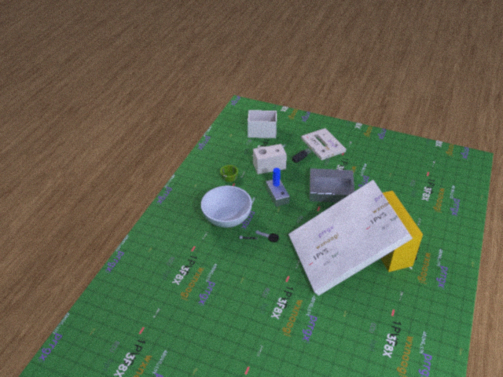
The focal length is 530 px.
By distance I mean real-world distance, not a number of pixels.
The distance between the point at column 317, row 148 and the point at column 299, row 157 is 0.062 metres.
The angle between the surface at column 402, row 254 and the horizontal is 90°.
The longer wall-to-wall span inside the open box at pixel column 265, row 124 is 0.067 metres.
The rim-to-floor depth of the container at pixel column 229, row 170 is 0.016 metres.
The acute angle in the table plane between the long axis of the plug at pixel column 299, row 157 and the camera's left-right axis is 44°.
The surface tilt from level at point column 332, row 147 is 3°.
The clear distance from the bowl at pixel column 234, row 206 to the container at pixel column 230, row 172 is 0.061 metres.
